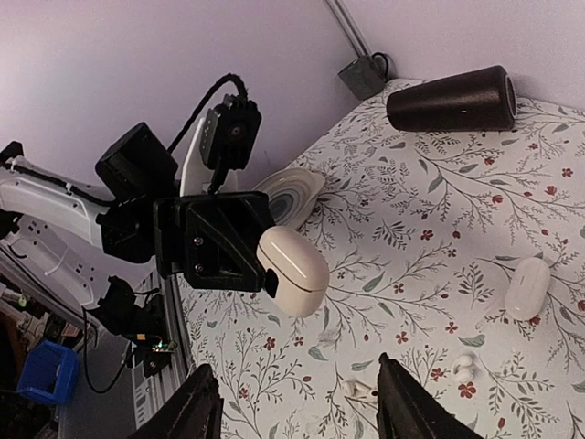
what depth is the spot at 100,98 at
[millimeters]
525 mm
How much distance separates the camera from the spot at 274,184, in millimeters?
637 mm
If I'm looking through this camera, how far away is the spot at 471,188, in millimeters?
371 mm
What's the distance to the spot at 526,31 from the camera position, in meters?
0.315 m
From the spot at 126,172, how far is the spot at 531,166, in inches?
18.7 in
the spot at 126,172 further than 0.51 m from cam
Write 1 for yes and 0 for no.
0
